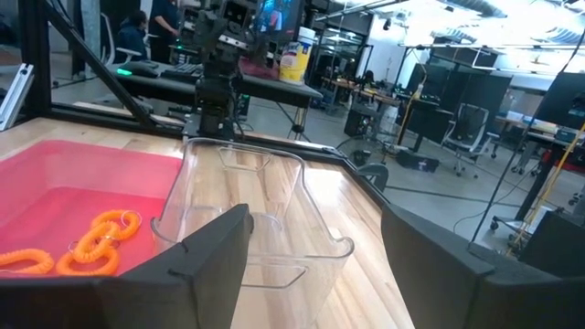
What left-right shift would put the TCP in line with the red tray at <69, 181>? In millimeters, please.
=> Should be 321 millimeters to the left.
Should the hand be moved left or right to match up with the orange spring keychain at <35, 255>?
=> Left, no doubt.
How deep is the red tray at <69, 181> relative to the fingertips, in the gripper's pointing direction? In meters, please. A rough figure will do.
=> 0.28 meters more.
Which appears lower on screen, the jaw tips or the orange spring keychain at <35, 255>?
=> The orange spring keychain at <35, 255> is lower in the shot.
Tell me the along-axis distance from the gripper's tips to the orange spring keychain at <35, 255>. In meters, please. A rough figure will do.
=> Around 0.14 meters forward.
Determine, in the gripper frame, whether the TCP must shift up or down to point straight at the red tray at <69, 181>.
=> For pointing at the red tray at <69, 181>, the required vertical shift in the tool frame is down.
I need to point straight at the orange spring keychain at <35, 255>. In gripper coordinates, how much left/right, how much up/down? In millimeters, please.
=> Move 258 millimeters to the left and 125 millimeters down.
